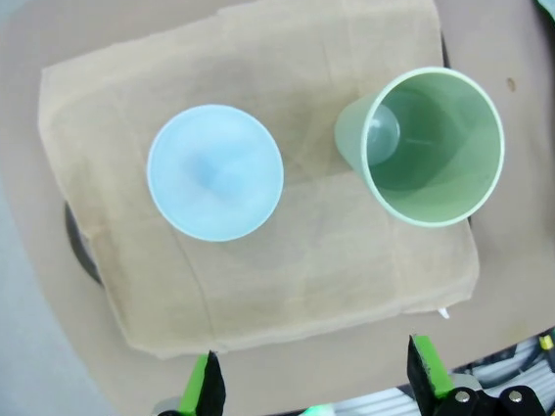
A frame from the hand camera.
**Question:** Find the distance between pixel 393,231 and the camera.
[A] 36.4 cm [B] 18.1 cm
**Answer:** [A] 36.4 cm

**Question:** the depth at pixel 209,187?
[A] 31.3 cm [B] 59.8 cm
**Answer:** [A] 31.3 cm

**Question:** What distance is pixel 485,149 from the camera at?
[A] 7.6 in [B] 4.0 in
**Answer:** [A] 7.6 in

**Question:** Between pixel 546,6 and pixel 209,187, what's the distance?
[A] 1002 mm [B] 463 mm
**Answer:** [B] 463 mm

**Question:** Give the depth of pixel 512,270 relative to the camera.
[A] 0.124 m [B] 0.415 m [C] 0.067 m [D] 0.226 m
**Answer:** [B] 0.415 m

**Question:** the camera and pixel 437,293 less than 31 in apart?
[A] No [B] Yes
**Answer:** [B] Yes

